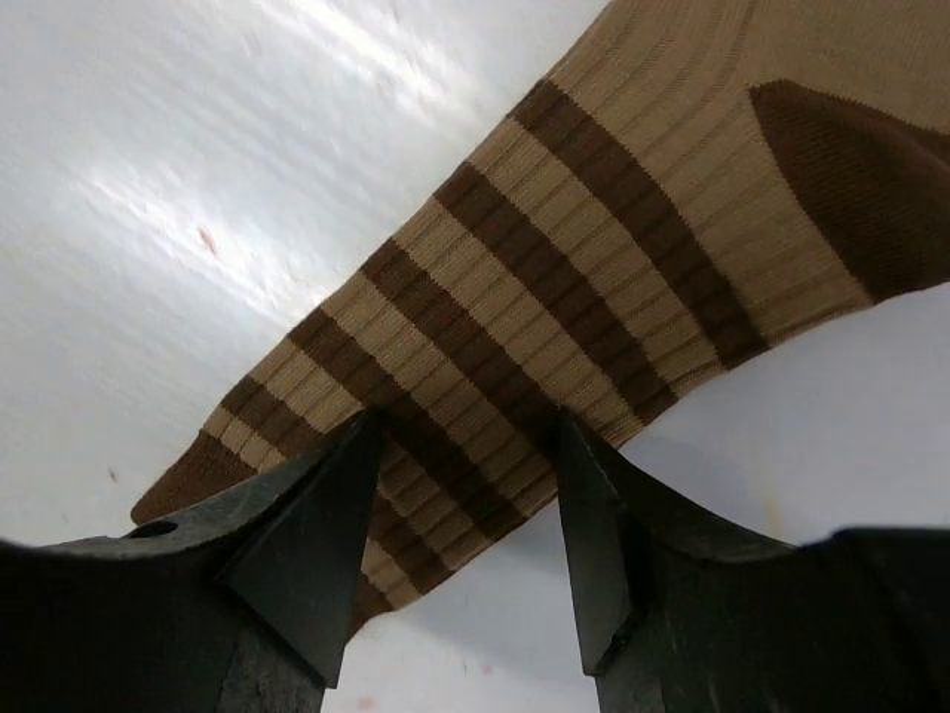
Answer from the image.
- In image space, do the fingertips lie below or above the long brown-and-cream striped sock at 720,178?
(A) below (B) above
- (A)
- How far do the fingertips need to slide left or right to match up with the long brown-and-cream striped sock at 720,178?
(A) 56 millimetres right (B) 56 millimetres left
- (A)
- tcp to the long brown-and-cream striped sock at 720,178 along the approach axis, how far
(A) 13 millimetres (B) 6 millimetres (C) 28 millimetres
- (C)
